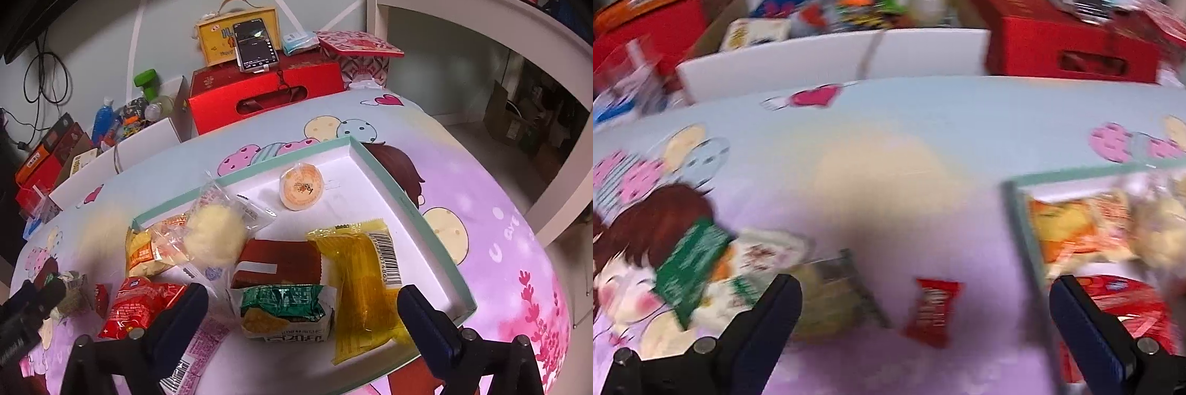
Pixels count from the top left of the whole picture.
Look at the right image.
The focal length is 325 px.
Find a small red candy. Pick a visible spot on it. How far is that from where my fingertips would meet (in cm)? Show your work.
Where the fingertips would meet: pixel (922, 273), depth ≈ 13.1 cm
Small red candy: pixel (933, 312), depth ≈ 18.5 cm
Forward = object depth − fingertip depth = 18.5 − 13.1 = 5.4 cm
Right of the fingertips ≈ 0.6 cm
Down from the fingertips ≈ 3.9 cm
Straight-line distance = √(forward² + right² + down²) = √(5.4² + 0.6² + 3.9²) = 6.7 cm
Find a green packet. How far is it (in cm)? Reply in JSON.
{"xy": [693, 264], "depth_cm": 17.8}
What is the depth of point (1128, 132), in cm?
31.8
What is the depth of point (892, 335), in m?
0.186
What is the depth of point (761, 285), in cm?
17.3
